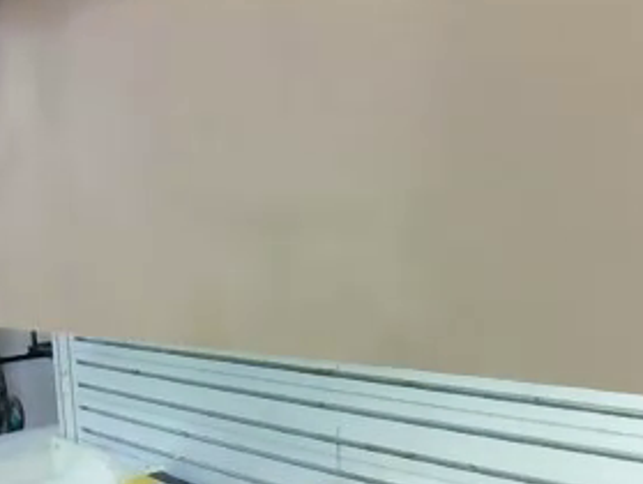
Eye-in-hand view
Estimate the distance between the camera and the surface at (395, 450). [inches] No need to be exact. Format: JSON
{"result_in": 27}

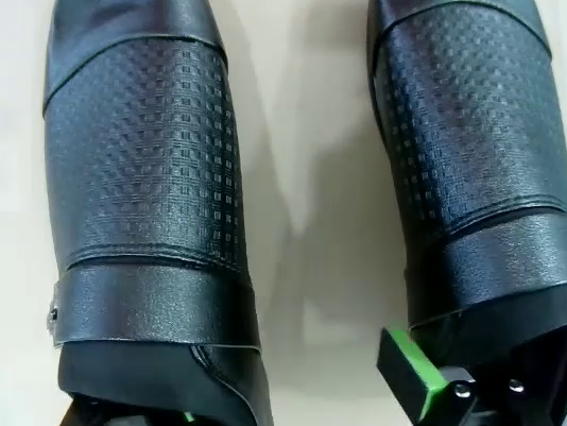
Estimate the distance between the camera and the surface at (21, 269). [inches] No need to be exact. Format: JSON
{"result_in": 8}

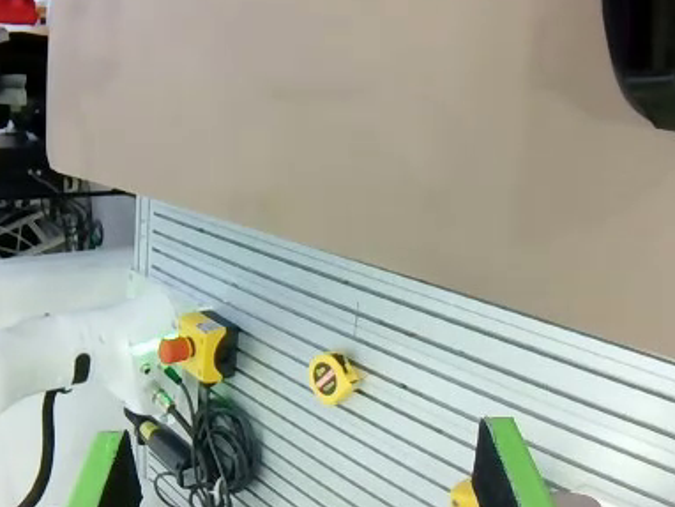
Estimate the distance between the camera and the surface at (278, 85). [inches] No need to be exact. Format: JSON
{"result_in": 22}

